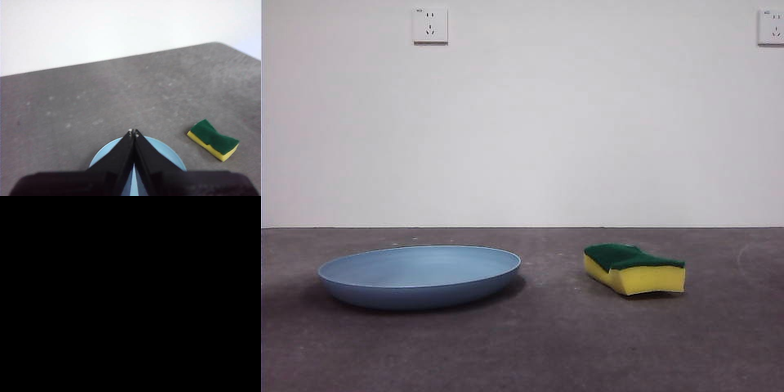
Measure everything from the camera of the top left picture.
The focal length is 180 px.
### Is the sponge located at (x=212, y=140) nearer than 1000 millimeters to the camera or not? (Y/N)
Y.

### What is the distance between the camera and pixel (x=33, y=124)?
501 millimeters.

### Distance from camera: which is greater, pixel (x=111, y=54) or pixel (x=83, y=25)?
Pixel (x=111, y=54).

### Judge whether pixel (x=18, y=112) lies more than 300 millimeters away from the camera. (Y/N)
Y.

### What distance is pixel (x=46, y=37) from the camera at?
674 millimeters.

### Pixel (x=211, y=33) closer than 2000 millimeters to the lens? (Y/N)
Y.

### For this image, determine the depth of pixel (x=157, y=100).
630 millimeters.

